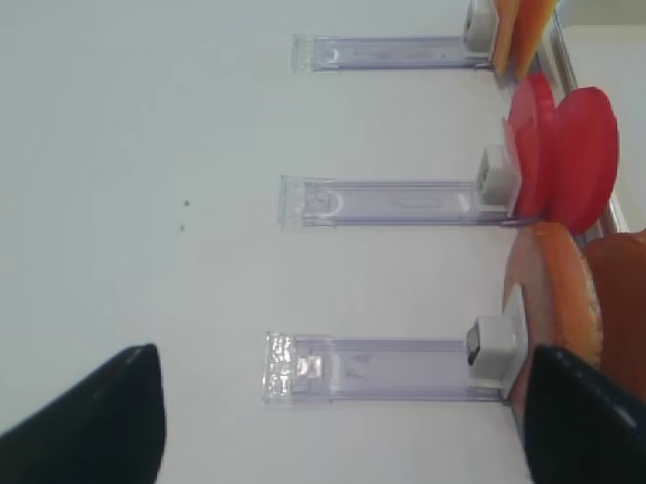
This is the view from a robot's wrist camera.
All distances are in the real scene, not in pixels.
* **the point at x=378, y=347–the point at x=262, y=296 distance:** 0.08 metres
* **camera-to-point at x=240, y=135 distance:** 0.45 metres
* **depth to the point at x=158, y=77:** 0.49 metres
